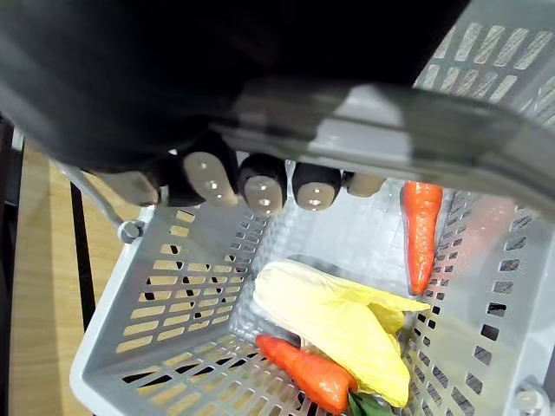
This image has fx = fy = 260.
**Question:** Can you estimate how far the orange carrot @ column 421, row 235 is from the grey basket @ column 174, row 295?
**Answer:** approx. 26.6 cm

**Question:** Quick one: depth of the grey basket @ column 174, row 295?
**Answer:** approx. 25.1 cm

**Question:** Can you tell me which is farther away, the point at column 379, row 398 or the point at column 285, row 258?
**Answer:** the point at column 285, row 258

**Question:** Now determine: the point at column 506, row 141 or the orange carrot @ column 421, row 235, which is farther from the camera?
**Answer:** the orange carrot @ column 421, row 235

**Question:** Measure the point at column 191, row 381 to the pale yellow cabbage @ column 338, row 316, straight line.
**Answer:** approx. 15.0 cm

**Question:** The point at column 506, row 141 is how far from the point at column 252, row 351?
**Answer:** approx. 30.0 cm

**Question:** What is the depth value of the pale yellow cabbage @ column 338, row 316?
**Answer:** approx. 27.1 cm

